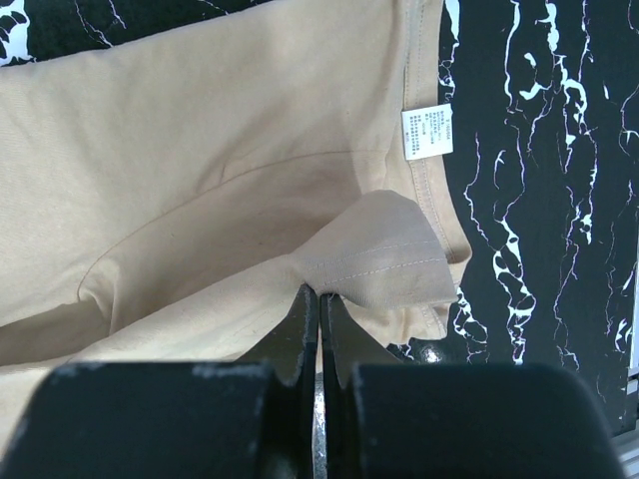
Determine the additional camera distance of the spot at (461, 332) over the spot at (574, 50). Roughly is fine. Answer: Roughly 6cm
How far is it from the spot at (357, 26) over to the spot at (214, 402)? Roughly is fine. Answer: Roughly 23cm
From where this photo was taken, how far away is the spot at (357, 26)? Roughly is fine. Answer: Roughly 22cm
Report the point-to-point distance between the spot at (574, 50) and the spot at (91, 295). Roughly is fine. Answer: Roughly 35cm
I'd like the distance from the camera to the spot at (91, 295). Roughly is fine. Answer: Roughly 24cm
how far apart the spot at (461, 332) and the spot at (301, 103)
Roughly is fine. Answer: Roughly 22cm
